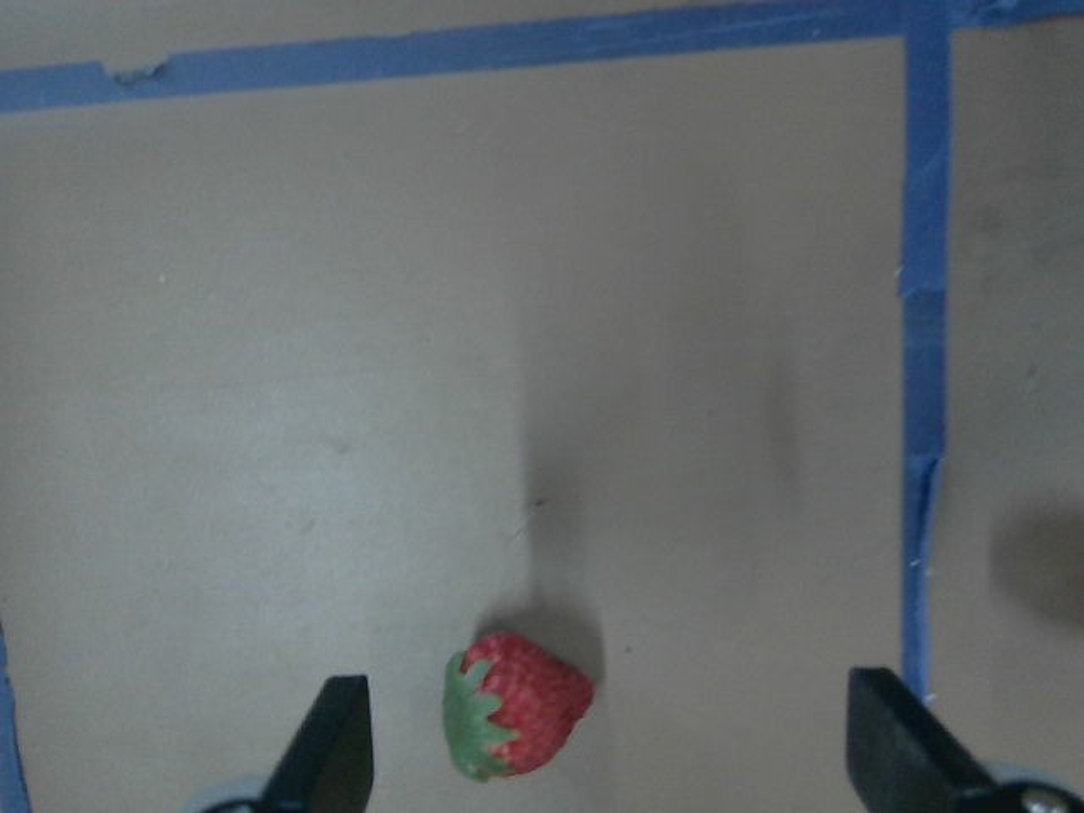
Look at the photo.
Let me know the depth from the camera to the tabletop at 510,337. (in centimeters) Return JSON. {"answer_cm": 19.0}
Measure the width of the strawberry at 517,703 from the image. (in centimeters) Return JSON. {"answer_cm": 3.2}
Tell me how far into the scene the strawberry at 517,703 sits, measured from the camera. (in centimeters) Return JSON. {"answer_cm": 17.9}
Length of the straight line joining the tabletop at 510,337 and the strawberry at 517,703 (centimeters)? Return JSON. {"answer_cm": 8.5}
